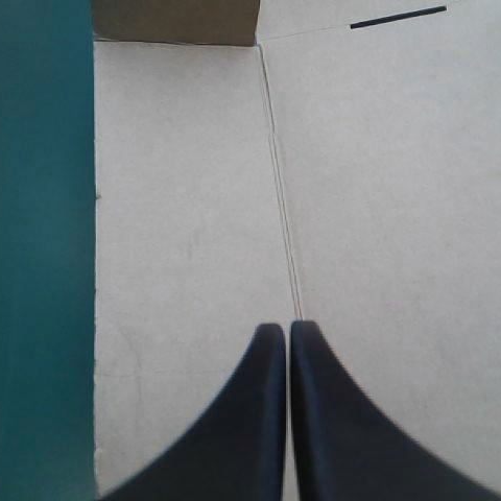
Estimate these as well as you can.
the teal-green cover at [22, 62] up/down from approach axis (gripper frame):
5 centimeters up
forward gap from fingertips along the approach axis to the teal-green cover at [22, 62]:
27 centimeters
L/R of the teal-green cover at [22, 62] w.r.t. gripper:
left
